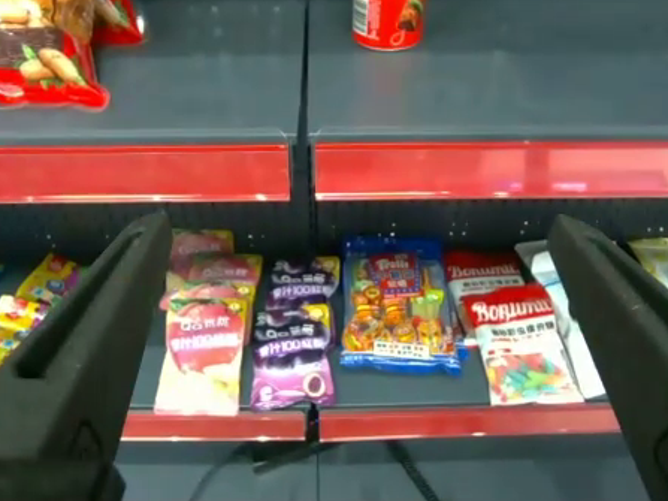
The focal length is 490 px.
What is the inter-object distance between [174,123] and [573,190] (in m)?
0.30

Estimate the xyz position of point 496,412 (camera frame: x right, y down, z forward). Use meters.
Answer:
(0.214, 0.213, 0.642)

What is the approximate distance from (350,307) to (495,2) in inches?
16.70

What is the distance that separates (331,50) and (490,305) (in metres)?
0.42

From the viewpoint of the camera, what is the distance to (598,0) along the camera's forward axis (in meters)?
0.55

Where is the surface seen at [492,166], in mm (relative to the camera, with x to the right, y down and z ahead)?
(113, -59, 351)

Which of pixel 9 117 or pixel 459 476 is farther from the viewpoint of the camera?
pixel 459 476

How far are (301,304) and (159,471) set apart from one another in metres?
0.51

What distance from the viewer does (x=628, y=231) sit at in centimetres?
82.8

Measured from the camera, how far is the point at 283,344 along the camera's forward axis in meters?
0.68

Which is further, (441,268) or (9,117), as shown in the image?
(441,268)

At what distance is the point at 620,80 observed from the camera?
40.9 centimetres

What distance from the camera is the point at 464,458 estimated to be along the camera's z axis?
975 millimetres

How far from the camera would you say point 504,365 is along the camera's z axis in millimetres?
660

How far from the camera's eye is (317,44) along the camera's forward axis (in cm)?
47.0

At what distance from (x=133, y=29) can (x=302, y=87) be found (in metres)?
0.20

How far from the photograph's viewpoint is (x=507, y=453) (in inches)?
38.66

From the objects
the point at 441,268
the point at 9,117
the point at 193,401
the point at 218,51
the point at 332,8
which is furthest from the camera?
the point at 441,268

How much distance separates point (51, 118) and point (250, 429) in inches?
17.42

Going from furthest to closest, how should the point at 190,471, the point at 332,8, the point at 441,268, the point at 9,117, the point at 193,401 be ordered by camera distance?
the point at 190,471
the point at 441,268
the point at 193,401
the point at 332,8
the point at 9,117

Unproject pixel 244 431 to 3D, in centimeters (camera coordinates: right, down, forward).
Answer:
(-11.8, 23.9, 63.8)

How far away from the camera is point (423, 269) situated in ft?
2.47

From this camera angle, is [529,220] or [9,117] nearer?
[9,117]
